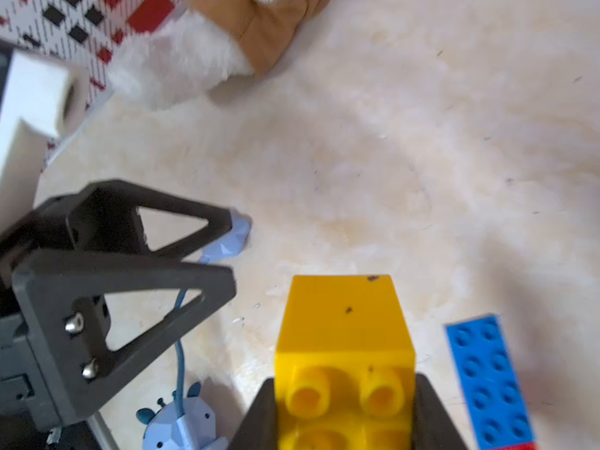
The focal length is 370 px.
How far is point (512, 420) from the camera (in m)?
0.202
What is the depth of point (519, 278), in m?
0.307
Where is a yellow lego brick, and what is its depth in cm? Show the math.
Position in the image: (344, 359)
Opposite edges: (274, 387), (414, 387)
Size in the image = 414 − 274 = 140 px
Real size ≈ 3.1 cm
Distance from the camera = focal length × real size ÷ size in the image = 370 × 3.1 ÷ 140 = 8.2 cm
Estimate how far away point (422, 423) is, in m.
0.079
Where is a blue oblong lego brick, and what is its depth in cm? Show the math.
Position in the image: (492, 393)
Opposite edges: (463, 391), (515, 376)
Size in the image = √((515 − 463)² + (391 − 376)²) = 54 px
Real size ≈ 3.0 cm
Distance from the camera = focal length × real size ÷ size in the image = 370 × 3.0 ÷ 54 = 20.6 cm
